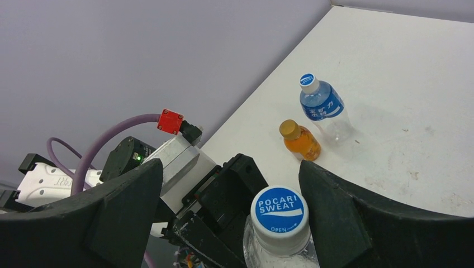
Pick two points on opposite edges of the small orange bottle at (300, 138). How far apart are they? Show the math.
Real size ≈ 5.9 cm
Edge pixels: (289, 150), (308, 131)
Size in the image = √((308 - 289)² + (150 - 131)²) = 27 px
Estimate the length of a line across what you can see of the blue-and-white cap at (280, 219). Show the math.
Real size ≈ 2.7 cm
Edge pixels: (252, 223), (308, 217)
Size in the image = √((308 - 252)² + (223 - 217)²) = 56 px
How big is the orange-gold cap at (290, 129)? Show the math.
Real size ≈ 4.2 cm
Edge pixels: (290, 119), (290, 139)
Size in the image = 139 - 119 = 20 px
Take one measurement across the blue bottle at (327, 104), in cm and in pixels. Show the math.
Real size ≈ 7.0 cm
Edge pixels: (309, 118), (339, 96)
Size in the image = √((339 - 309)² + (118 - 96)²) = 37 px
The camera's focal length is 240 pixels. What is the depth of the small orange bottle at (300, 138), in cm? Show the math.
Distance from the camera = focal length × real size / size in the image = 240 × 5.9 / 27 = 52.4 cm
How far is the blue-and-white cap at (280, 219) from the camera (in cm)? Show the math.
Distance from the camera = focal length × real size / size in the image = 240 × 2.7 / 56 = 11.6 cm
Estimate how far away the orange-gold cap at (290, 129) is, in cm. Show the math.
Distance from the camera = focal length × real size / size in the image = 240 × 4.2 / 20 = 50.4 cm
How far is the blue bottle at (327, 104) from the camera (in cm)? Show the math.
Distance from the camera = focal length × real size / size in the image = 240 × 7.0 / 37 = 45.4 cm
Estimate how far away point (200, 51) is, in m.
0.694
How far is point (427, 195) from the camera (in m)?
0.416
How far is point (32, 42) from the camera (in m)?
0.514
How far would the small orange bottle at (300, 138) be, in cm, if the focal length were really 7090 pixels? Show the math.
Distance from the camera = focal length × real size / size in the image = 7090 × 5.9 / 27 = 1549.3 cm
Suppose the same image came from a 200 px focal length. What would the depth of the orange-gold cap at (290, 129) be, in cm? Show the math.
Distance from the camera = focal length × real size / size in the image = 200 × 4.2 / 20 = 42.0 cm
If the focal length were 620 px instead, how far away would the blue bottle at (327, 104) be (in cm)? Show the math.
Distance from the camera = focal length × real size / size in the image = 620 × 7.0 / 37 = 117.3 cm
